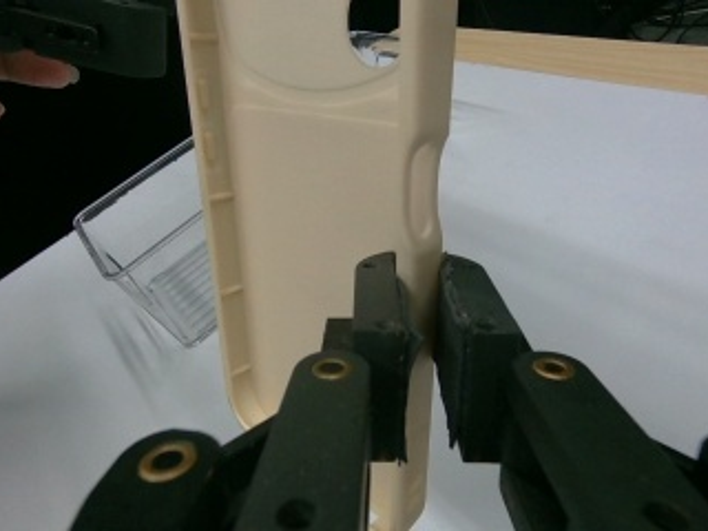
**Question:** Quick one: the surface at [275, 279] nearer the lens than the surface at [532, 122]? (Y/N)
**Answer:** Y

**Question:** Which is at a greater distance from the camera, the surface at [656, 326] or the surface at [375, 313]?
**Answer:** the surface at [656, 326]

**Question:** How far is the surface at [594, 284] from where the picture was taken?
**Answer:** approximately 23.6 centimeters

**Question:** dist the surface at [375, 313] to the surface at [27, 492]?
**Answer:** approximately 29.5 centimeters

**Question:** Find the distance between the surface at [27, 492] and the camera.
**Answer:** approximately 27.6 centimeters

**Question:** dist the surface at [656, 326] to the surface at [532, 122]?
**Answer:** approximately 18.8 centimeters

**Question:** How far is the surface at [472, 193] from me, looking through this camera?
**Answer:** approximately 31.5 centimeters

